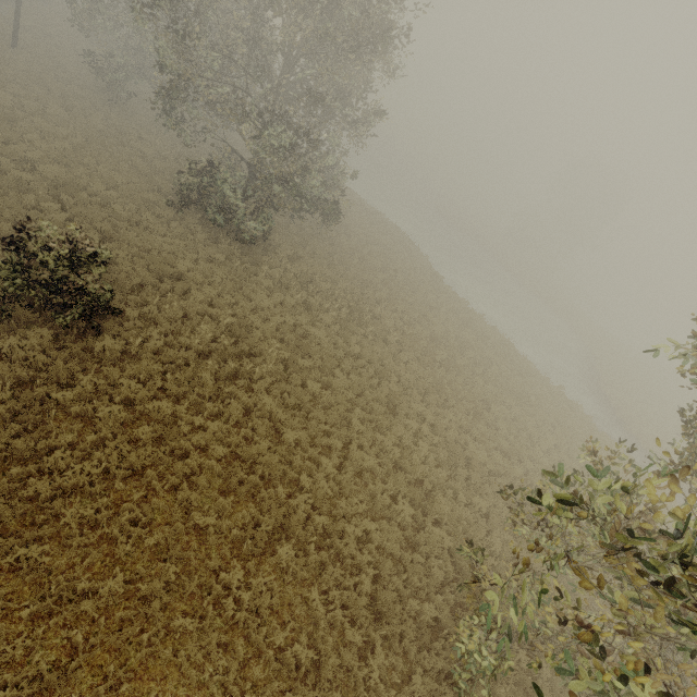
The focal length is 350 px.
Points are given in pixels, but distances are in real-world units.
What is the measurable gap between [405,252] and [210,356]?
23597mm

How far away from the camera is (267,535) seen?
316 inches

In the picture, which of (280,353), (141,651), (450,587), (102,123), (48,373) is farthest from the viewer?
(102,123)

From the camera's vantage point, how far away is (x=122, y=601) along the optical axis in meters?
6.61

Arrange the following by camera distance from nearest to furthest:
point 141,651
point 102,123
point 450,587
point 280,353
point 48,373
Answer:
point 141,651 → point 48,373 → point 450,587 → point 280,353 → point 102,123

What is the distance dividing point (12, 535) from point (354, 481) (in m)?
7.98

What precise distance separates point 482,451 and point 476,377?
535 cm

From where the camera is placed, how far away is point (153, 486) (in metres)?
8.26

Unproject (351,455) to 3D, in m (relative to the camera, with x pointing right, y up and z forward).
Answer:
(0.09, -3.58, 11.62)

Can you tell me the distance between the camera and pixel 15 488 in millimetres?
7070

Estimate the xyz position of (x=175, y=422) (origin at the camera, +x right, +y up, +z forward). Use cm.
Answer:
(-482, -205, 973)

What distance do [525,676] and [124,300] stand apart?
51.7 ft

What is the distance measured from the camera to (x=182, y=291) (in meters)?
13.6

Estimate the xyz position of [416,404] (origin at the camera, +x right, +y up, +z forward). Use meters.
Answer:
(2.89, -2.38, 14.80)

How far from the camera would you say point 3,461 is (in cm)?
730

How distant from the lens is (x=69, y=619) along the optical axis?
6.12 metres

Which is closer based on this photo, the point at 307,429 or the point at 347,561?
the point at 347,561

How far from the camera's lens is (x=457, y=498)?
12477 millimetres

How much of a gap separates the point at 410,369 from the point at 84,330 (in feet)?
41.9

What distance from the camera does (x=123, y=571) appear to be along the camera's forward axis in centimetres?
693

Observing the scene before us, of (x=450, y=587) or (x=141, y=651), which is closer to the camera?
(x=141, y=651)

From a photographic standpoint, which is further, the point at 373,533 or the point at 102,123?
the point at 102,123

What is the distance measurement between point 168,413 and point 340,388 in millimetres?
6203
